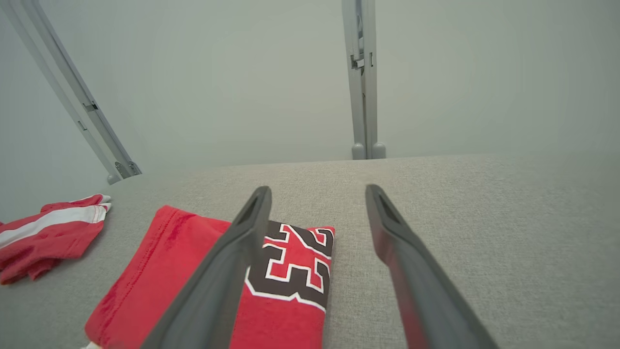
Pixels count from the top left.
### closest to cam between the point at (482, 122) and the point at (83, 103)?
the point at (482, 122)

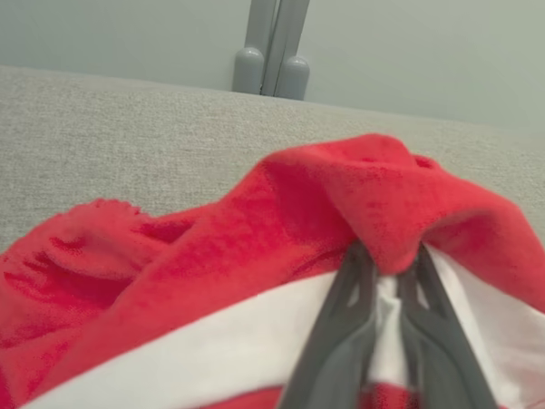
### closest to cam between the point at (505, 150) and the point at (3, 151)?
the point at (3, 151)

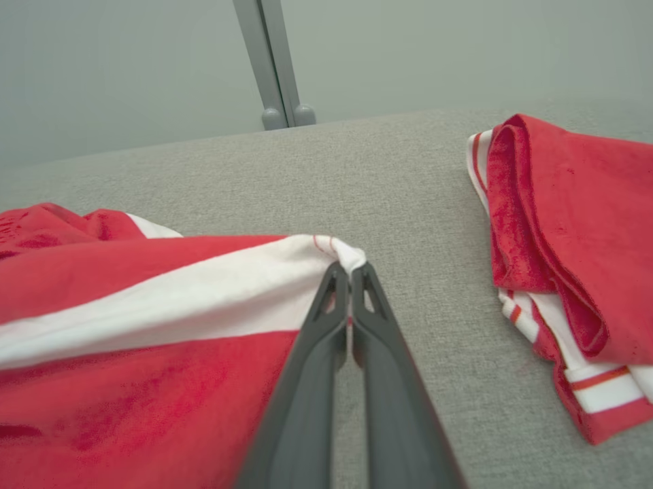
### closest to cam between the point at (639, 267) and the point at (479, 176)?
the point at (639, 267)

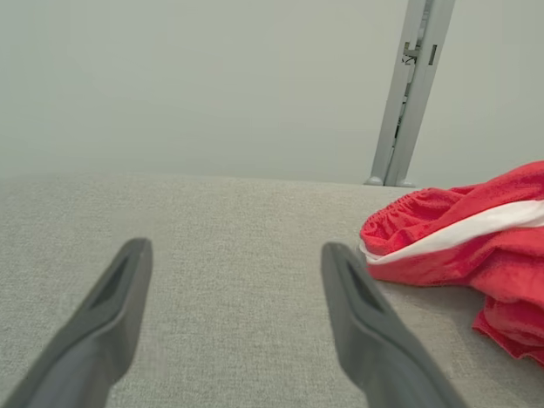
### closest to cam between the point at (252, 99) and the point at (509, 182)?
the point at (509, 182)

